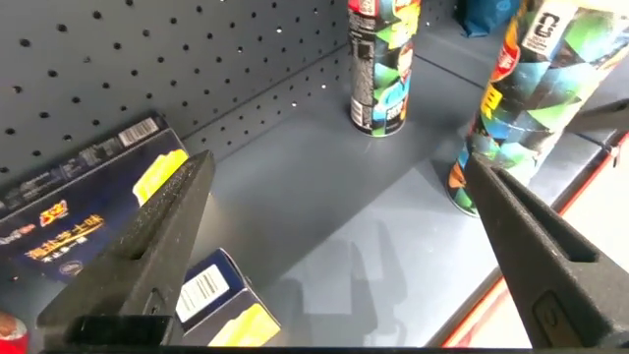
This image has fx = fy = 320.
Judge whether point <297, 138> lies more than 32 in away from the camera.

nope

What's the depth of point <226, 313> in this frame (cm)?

About 18.5 cm from the camera.

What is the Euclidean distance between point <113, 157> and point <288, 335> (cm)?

About 20.4 cm.

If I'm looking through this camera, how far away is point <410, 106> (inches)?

Its depth is about 16.6 in.

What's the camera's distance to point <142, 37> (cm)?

Somewhere near 25.8 cm.

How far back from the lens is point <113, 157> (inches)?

It's 10.3 in away.

